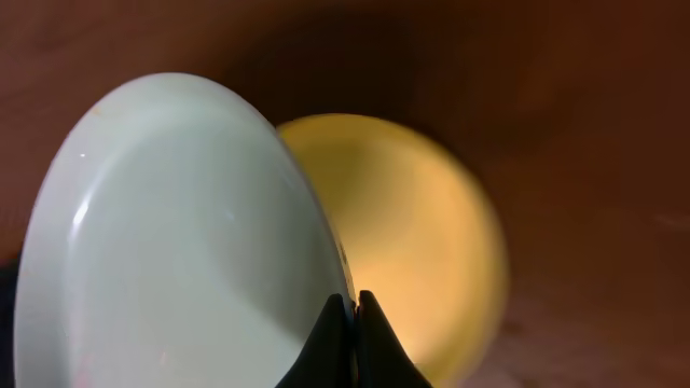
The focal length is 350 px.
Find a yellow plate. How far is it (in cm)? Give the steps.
Location: (403, 198)
Edge pixels: (360, 117), (477, 361)
Span in pixels = √((477 − 360)² + (361 − 117)²) = 271 px
Physical span ≈ 16.7 cm
Distance from the camera = focal length × physical span / span in pixels = 350 × 16.7 / 271 = 21.6 cm
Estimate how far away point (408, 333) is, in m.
0.22
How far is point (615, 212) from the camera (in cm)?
19.4
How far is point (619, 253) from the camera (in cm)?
19.3
